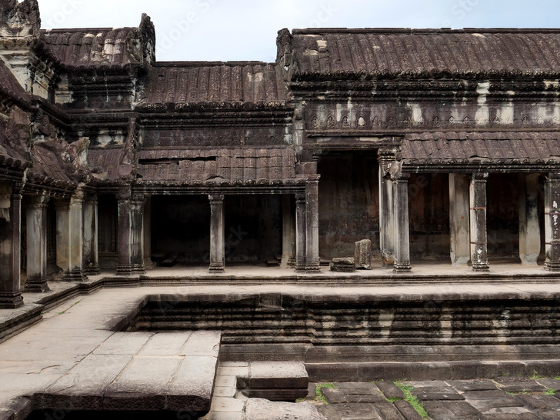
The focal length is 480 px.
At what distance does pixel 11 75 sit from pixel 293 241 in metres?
7.45

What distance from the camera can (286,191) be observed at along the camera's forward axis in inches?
439

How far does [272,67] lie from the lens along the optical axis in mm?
13266

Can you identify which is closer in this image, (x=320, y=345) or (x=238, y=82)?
(x=320, y=345)

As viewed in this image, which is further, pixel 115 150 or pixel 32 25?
pixel 115 150

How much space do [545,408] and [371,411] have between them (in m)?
2.24

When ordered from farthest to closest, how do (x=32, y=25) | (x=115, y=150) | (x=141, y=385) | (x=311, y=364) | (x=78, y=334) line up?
(x=115, y=150)
(x=32, y=25)
(x=311, y=364)
(x=78, y=334)
(x=141, y=385)

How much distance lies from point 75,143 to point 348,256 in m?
8.33

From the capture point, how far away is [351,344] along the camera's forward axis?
26.5 ft

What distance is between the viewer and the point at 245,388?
195 inches

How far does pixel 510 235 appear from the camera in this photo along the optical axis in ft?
48.9

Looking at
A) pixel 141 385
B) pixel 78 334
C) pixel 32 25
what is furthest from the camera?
pixel 32 25

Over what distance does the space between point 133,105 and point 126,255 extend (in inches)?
156

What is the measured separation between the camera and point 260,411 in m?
3.97

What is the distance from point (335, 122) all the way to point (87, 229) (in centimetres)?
649

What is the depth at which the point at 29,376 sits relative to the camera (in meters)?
4.11

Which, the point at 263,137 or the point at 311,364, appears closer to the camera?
the point at 311,364

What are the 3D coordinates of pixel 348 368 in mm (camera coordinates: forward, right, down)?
(7391, 1017, 2409)

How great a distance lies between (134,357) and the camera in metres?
4.70

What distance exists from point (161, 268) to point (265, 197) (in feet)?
12.5

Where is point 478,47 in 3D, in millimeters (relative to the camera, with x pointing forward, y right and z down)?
(12981, 5207, -4296)

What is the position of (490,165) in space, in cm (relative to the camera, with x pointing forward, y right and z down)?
(1137, 479, -102)

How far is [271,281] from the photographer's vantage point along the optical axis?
10324 millimetres
